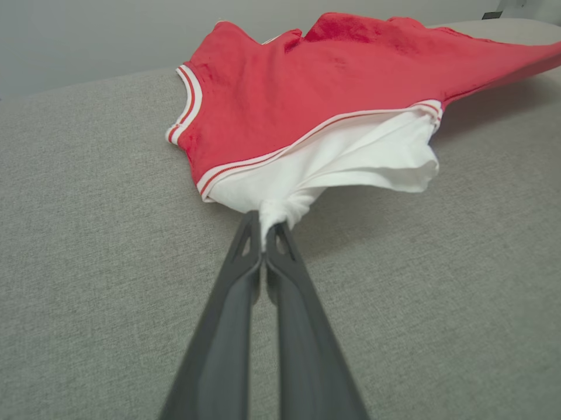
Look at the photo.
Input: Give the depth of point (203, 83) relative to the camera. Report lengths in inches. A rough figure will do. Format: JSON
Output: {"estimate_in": 11}
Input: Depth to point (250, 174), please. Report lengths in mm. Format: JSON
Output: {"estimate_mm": 188}
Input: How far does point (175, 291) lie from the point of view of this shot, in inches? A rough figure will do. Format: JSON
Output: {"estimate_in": 7}
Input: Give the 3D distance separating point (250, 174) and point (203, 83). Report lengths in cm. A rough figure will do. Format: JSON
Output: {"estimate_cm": 16}
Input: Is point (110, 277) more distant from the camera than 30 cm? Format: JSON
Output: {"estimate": false}
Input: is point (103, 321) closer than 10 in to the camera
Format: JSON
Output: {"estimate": true}
